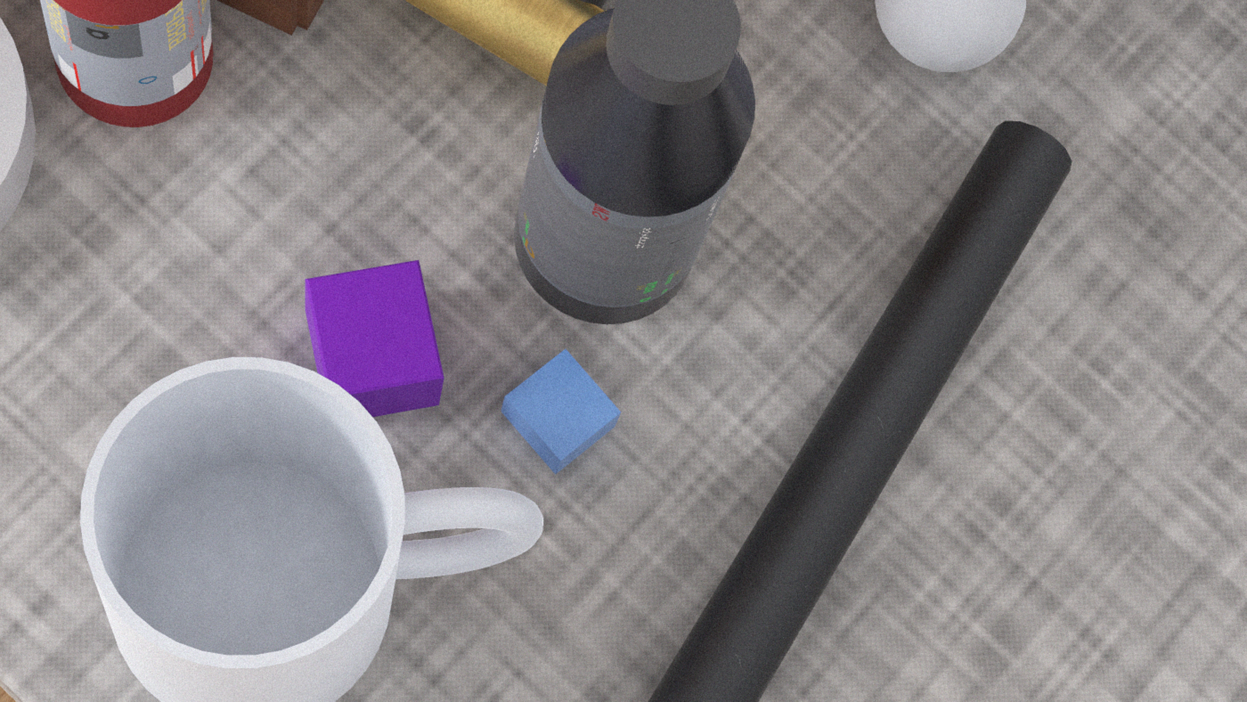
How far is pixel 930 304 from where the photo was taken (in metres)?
0.67

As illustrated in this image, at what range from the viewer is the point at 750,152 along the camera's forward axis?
706 millimetres

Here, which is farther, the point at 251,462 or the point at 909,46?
the point at 909,46

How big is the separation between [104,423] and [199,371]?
0.09 m

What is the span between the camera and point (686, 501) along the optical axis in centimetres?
67.1

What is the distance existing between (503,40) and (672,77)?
0.14 m

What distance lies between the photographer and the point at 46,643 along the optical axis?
2.087 feet

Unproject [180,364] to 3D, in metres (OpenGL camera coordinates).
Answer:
(-0.122, -0.004, -0.664)

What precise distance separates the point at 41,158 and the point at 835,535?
245mm

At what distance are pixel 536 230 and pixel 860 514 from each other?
0.12 meters

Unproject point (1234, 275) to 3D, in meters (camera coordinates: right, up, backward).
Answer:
(0.180, 0.022, -0.714)

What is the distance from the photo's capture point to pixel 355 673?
2.062ft

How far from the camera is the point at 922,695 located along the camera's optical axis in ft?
2.17

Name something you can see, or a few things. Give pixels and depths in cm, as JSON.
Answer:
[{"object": "bottle", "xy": [632, 156], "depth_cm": 58.3}]

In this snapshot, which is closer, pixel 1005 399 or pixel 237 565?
pixel 237 565

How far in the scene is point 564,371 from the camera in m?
0.66

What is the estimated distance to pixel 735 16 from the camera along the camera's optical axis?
56.3 cm
